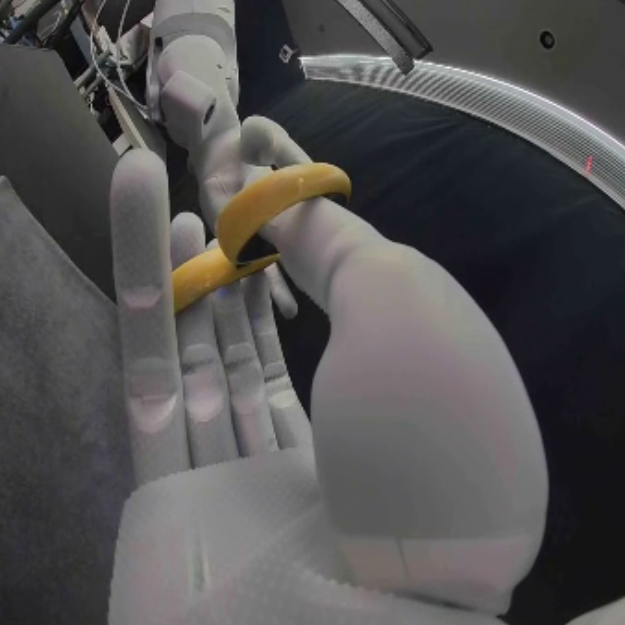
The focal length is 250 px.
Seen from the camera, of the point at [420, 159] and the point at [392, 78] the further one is the point at [392, 78].
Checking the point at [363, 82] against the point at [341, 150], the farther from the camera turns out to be the point at [363, 82].
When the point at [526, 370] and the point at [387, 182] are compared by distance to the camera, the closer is the point at [526, 370].
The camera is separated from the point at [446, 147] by 107.9cm.
